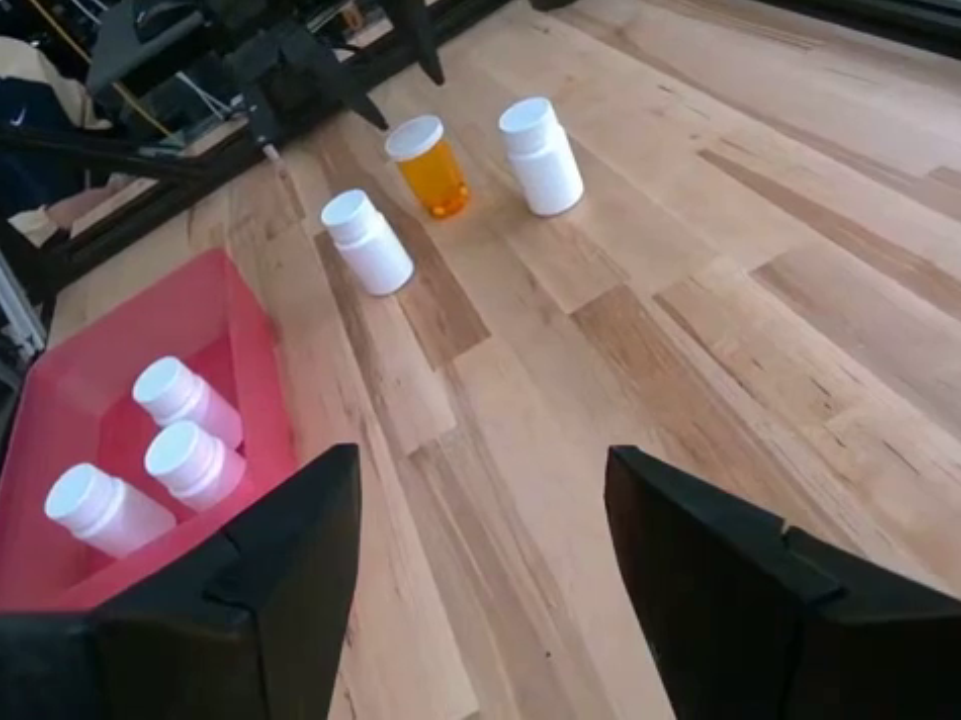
Input: Would moving the white-capped bottle at (179, 397) leftward in the camera view bring it horizontally closer to the white bottle at (537, 144)?
Output: no
Input: Tearing strips off a print of this image starting at its bottom, which of the white-capped bottle at (179, 397) or the white bottle at (537, 144) is torn away first?
Output: the white-capped bottle
Input: With y measured downward from the top of the image, whose center has the higher y number, the white bottle at (537, 144) or the white-capped bottle at (179, 397)?
Output: the white-capped bottle
Input: Splitting the picture with one vertical line so the white-capped bottle at (179, 397) and the white bottle at (537, 144) land on different sides, which side gets the white bottle at (537, 144): left or right?
Output: right
